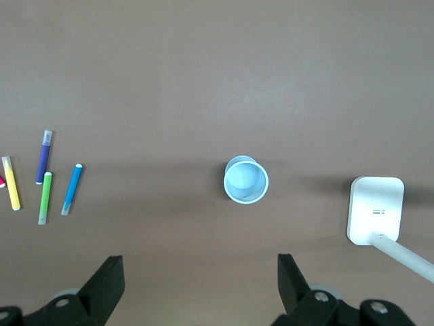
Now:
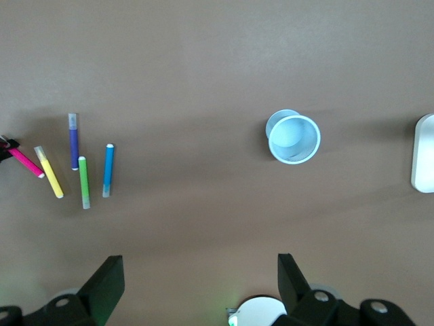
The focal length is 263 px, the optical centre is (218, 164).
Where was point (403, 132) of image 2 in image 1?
[341, 189]
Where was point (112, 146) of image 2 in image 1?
[81, 166]
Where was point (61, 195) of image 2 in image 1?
[17, 208]
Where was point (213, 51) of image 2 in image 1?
[187, 98]
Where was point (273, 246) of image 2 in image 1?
[221, 283]
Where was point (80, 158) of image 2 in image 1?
[46, 173]
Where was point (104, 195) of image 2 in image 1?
[62, 213]
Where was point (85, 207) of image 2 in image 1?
[40, 223]
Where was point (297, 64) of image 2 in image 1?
[257, 119]
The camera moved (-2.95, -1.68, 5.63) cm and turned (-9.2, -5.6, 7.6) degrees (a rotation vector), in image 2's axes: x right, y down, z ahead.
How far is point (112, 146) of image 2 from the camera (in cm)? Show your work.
Match in image 1: (81, 166)
Lens distortion: small
With the camera's turn undone = (81, 166) rotated by (9.2, 5.6, -7.6) degrees = (110, 140)
Shift in y = 140 − 146 = -6 px, too small to triangulate
Depth ≈ 58.9 cm
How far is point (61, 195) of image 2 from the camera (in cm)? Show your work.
Match in image 1: (17, 208)
Lens distortion: small
With the camera's turn undone = (17, 208) rotated by (9.2, 5.6, -7.6) degrees = (63, 186)
Shift in y = 186 − 195 = -9 px, too small to triangulate
Depth ≈ 64.0 cm
